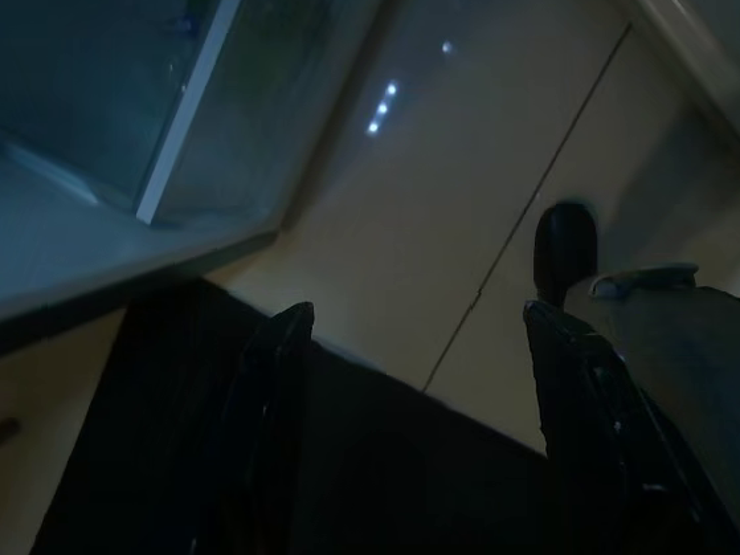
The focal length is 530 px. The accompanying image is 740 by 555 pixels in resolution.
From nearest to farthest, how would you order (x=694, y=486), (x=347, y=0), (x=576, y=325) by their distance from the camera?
(x=694, y=486), (x=576, y=325), (x=347, y=0)

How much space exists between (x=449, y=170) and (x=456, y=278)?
132 mm

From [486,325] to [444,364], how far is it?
2.92 inches

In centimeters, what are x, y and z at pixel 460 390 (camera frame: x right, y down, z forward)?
(11.6, 14.4, 67.9)

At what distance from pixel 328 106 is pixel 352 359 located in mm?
309

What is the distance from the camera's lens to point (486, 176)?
0.62m

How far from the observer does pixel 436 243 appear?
2.115 ft

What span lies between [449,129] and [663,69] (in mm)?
238

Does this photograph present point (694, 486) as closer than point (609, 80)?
Yes

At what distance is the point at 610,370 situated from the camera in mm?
80

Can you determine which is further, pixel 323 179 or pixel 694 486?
pixel 323 179

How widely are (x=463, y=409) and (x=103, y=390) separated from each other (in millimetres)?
484

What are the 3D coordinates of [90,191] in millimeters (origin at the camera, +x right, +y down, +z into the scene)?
(-231, -71, 443)

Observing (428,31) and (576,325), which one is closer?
(576,325)

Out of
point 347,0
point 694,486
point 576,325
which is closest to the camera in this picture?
point 694,486

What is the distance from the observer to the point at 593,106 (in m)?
0.59

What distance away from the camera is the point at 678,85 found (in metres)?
0.56

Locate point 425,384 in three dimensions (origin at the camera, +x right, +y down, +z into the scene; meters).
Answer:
(0.072, 0.138, 0.682)

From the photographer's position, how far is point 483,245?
64.2cm

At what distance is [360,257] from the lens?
0.66 meters

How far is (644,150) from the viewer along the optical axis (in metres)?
0.59

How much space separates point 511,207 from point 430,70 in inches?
7.24

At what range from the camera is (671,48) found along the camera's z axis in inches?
21.42
